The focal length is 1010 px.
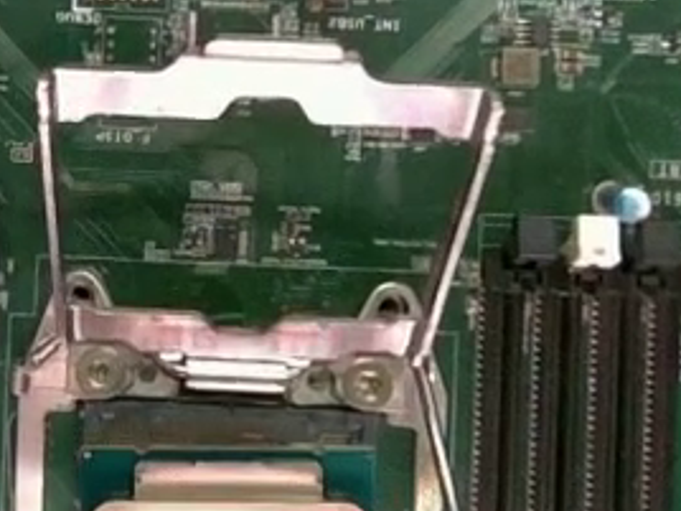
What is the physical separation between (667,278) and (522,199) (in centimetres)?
2.7

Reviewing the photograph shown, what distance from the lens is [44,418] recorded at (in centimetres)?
17.6

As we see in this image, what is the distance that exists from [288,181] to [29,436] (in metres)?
0.065

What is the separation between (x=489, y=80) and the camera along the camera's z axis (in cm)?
18.7

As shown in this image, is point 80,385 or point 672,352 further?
point 672,352

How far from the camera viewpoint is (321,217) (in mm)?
183

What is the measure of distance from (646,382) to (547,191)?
0.037 meters

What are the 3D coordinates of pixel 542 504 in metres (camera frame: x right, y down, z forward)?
(0.034, 0.043, 0.189)

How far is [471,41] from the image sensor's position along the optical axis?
0.186 m

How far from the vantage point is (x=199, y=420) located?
0.537 ft

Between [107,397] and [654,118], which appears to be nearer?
[107,397]

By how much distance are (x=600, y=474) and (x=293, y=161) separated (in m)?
0.076

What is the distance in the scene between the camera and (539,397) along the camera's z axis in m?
0.187

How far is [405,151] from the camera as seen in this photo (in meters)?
0.185

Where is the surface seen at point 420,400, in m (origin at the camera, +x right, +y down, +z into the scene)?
(0.013, 0.025, 0.183)

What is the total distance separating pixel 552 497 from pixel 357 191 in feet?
0.205

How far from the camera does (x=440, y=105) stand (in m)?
0.137

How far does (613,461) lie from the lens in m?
0.189

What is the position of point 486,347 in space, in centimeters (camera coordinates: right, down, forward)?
(2.5, 1.6, 18.6)
